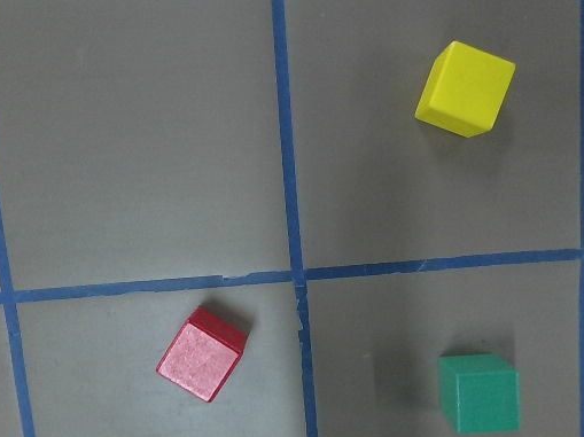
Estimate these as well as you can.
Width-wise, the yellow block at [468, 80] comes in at 0.055 m.
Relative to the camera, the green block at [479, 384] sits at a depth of 0.405 m.
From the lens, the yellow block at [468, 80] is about 0.376 m away.
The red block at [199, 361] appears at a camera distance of 0.395 m.
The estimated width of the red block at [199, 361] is 0.048 m.
